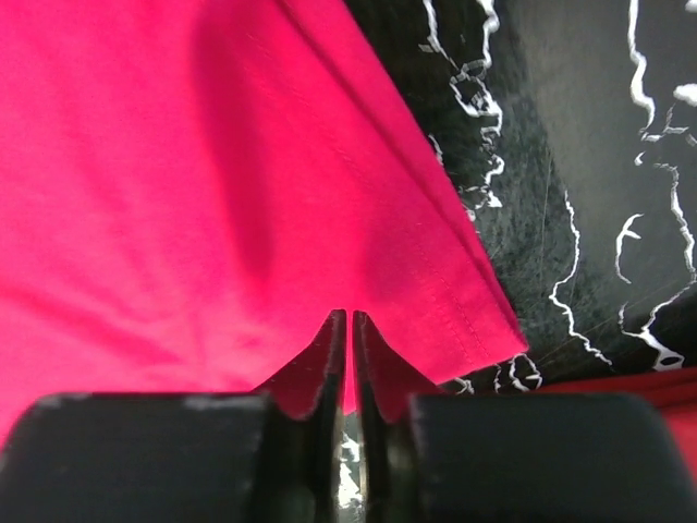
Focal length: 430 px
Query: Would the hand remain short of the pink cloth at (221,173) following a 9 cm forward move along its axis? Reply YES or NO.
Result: NO.
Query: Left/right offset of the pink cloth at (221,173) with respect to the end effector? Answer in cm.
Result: 4.3 cm left.
